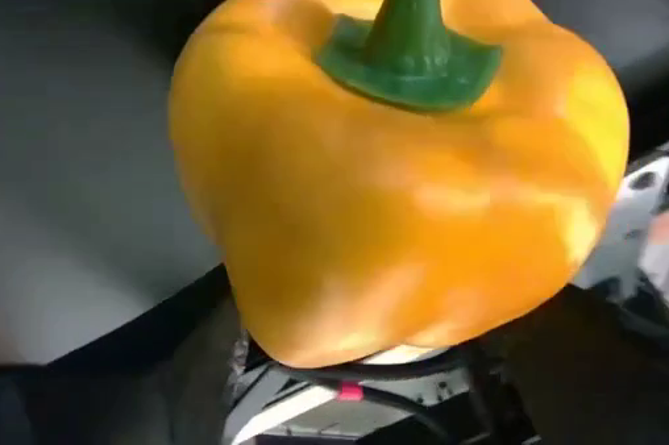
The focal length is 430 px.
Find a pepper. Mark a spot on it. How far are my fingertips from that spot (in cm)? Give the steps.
Where the fingertips would meet: pixel (386, 282), depth ≈ 10.9 cm
Pepper: pixel (399, 124), depth ≈ 6.6 cm
Forward = object depth − fingertip depth = 6.6 − 10.9 = -4.3 cm
Right of the fingertips ≈ -0.2 cm
Down from the fingertips ≈ -3.1 cm
Total distance = √(forward² + right² + down²) = √((-4.3)² + (-0.2)² + (-3.1)²) = 5.3 cm
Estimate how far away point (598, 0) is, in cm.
12.7
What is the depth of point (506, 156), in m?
0.07
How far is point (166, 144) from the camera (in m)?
0.12
